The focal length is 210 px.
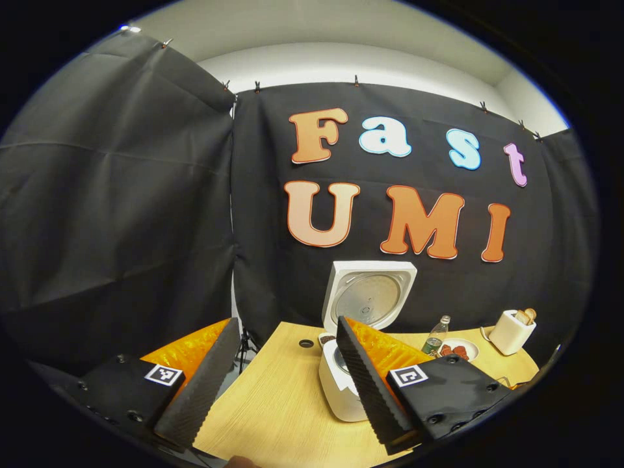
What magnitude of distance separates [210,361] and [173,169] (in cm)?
67.9

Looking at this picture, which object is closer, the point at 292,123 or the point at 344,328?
the point at 344,328

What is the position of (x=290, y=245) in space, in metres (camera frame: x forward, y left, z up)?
(0.879, 0.092, -0.055)

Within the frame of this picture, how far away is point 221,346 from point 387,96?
1.072 metres

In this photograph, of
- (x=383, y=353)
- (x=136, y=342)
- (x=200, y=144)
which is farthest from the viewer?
(x=200, y=144)

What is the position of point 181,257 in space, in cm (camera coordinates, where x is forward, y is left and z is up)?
(60.4, 44.4, -9.2)

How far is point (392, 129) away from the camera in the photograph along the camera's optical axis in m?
0.718

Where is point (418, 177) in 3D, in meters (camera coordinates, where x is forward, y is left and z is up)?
(0.718, -0.427, 0.249)

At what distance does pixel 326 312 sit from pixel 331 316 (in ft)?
0.074

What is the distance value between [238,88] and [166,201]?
0.850 m

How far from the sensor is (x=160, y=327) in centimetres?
49.2

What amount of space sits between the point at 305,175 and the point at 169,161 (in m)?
0.517

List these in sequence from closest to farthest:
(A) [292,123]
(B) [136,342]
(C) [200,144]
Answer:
1. (B) [136,342]
2. (C) [200,144]
3. (A) [292,123]

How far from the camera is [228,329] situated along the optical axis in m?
0.118

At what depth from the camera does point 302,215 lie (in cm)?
82.4

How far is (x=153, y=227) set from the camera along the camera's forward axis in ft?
1.572

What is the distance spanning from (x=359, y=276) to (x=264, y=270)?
0.626 meters

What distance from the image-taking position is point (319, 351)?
64.2cm

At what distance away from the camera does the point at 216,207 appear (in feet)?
2.571

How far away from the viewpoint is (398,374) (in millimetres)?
64

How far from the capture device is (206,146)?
0.675m

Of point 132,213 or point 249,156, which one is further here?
point 249,156

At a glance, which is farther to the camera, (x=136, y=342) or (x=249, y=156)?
(x=249, y=156)
